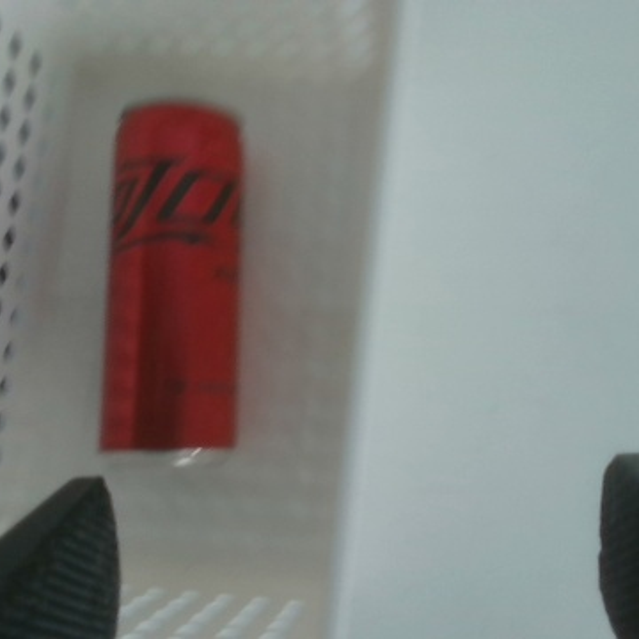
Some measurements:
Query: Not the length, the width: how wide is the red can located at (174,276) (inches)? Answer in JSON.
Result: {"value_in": 2.0}
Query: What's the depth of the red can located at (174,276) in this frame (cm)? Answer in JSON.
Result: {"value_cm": 30.8}
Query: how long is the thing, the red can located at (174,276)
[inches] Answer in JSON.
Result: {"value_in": 5.3}
